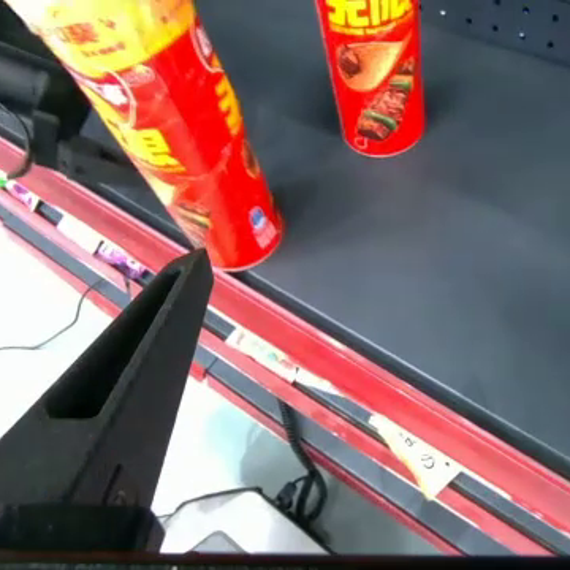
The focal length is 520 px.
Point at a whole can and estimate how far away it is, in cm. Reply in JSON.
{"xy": [368, 26], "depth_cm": 29.7}
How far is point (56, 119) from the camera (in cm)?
36.6
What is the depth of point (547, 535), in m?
0.615
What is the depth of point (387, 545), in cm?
106.9
